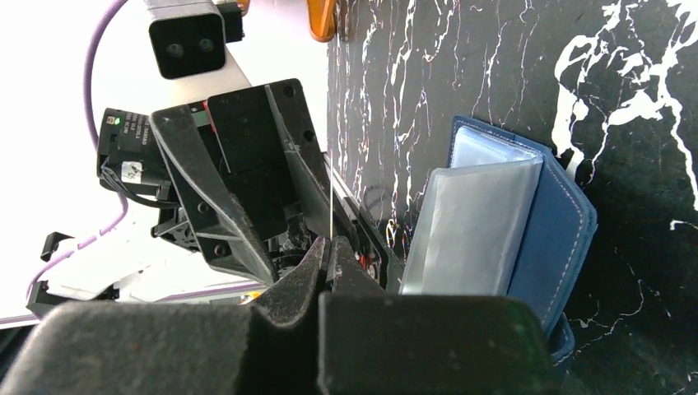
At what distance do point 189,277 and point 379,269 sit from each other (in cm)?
24.7

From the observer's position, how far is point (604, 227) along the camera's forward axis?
0.145 meters

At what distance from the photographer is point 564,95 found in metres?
0.160

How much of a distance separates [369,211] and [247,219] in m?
0.297

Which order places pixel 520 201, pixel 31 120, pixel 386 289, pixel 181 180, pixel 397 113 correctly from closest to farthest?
pixel 520 201 → pixel 181 180 → pixel 397 113 → pixel 386 289 → pixel 31 120

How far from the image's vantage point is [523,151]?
177 millimetres

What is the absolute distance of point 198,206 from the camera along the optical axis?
0.213 meters

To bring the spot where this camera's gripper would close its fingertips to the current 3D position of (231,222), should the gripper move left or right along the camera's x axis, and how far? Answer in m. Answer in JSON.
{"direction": "left", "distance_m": 0.054}

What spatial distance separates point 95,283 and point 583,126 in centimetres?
49.3

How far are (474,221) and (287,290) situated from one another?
0.356 feet

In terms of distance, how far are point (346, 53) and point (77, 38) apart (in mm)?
448

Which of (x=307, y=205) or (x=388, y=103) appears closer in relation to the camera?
(x=307, y=205)

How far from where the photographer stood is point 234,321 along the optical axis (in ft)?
0.109

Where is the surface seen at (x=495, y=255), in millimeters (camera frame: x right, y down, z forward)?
(73, 27, 178)

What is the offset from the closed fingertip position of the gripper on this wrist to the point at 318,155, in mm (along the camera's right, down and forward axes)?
(-12, -46, 72)

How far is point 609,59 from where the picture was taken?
0.138 m

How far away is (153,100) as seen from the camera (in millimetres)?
641

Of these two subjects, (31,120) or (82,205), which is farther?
(82,205)

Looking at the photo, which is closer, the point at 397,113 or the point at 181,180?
the point at 181,180

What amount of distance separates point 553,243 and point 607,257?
0.020m

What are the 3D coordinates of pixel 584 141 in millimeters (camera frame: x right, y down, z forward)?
(101, -26, 151)

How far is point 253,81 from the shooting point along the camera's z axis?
0.681 m

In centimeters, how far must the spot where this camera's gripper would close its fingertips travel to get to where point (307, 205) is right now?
8.7

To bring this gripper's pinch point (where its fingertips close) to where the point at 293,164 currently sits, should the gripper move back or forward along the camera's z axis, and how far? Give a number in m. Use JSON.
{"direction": "forward", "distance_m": 0.082}

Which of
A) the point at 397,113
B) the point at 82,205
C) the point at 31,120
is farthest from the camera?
the point at 82,205

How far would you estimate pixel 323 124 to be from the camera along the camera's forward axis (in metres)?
0.750

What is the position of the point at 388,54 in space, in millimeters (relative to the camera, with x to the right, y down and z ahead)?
(40, -149, 361)
